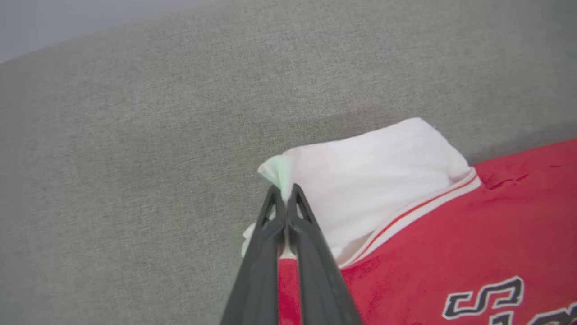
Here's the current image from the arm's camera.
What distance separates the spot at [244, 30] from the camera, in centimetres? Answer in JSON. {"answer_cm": 21.0}
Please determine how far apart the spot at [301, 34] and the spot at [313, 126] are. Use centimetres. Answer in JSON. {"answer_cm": 9.1}
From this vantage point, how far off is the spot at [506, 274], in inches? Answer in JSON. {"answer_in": 6.4}
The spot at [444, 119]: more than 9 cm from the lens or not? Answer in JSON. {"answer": true}
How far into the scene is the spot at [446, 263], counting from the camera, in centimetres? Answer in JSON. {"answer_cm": 16.2}
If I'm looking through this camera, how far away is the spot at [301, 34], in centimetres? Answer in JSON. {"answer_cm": 20.8}
